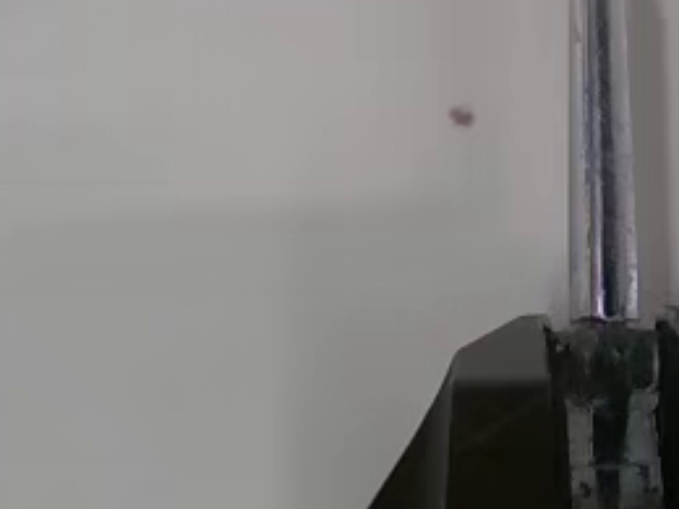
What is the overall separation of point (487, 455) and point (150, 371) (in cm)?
5.5

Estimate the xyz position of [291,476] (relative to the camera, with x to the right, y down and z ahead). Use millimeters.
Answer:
(-5, 23, 110)

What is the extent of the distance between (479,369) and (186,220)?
0.165 feet

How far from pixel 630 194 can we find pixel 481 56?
25 millimetres

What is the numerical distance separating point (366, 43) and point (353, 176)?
0.66 inches

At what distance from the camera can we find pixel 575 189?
11.0cm

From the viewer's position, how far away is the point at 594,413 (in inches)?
3.74

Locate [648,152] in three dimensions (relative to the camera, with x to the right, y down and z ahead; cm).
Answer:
(3.5, -1.2, 11.2)

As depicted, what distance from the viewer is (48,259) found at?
0.122 metres

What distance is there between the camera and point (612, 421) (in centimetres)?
9.5

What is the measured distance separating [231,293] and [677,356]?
0.052 m

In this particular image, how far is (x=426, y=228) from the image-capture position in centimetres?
11.5

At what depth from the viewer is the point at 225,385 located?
0.375ft

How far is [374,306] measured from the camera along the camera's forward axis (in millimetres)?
113

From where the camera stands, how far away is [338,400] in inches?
4.38

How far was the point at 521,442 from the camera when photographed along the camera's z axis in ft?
0.232

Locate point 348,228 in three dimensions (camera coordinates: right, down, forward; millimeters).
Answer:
(1, -3, 117)
